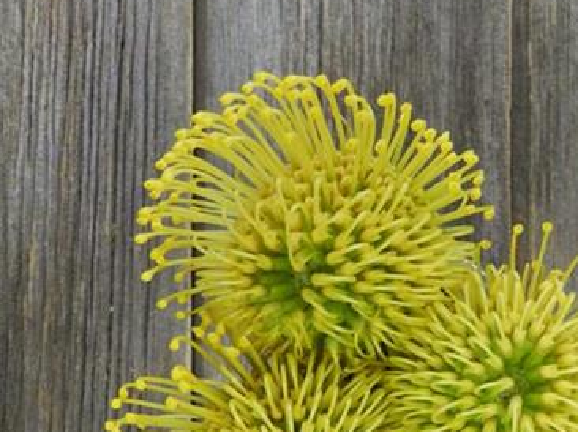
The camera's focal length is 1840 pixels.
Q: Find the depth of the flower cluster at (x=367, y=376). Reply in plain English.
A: Close to 523 millimeters.
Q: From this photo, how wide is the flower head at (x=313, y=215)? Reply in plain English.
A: About 99 millimeters across.
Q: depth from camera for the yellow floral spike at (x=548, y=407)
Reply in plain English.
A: Roughly 511 millimeters.
